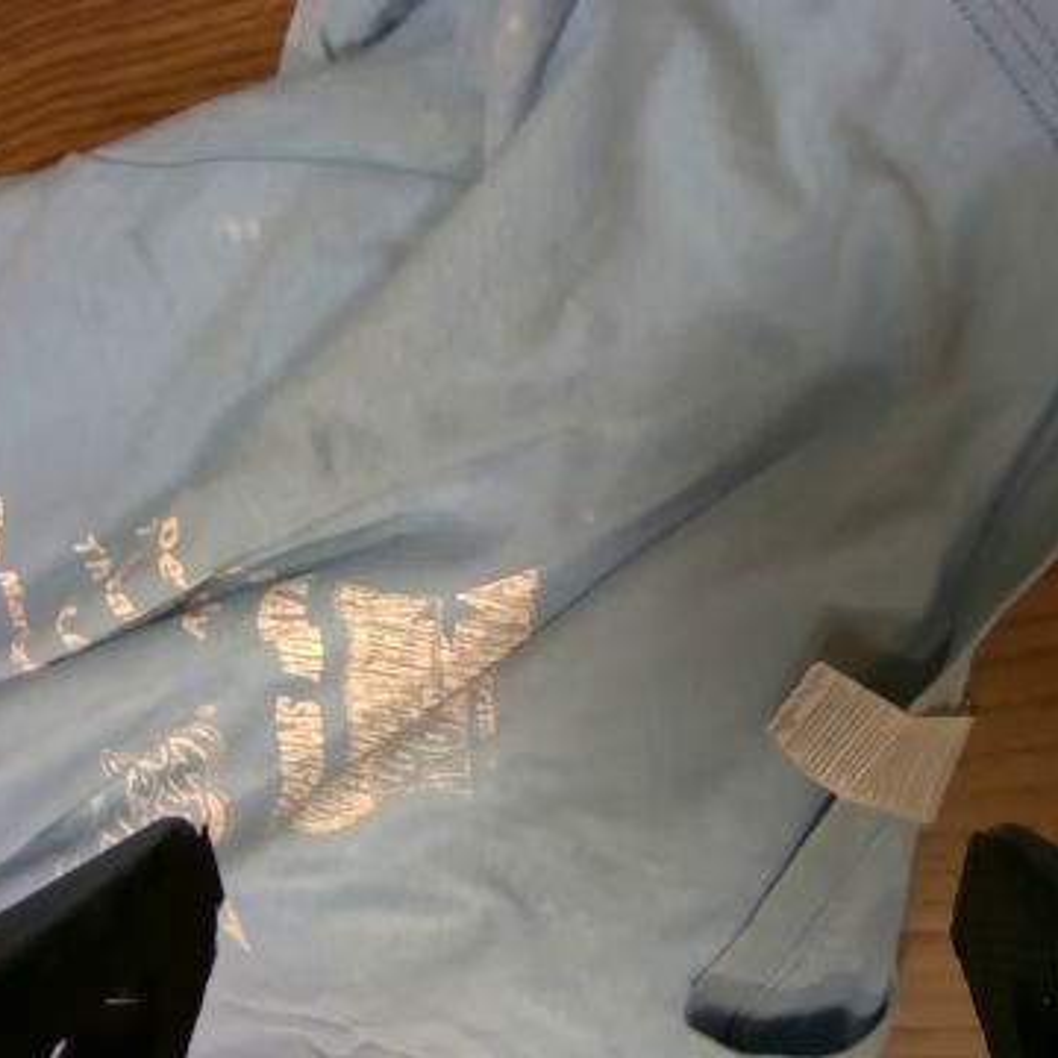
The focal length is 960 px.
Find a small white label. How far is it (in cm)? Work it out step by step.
Pixel: (874, 739)
Edges: (777, 711), (951, 772)
Span in the image = sqrt((951 - 777)**2 + (772 - 711)**2) = 184 px
Real span ~ 4.2 cm
Distance from the camera = focal length * real span / span in the image = 960 * 4.2 / 184 = 21.9 cm
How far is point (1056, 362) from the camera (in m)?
0.193
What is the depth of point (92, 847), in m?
0.287
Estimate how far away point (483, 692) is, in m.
0.242
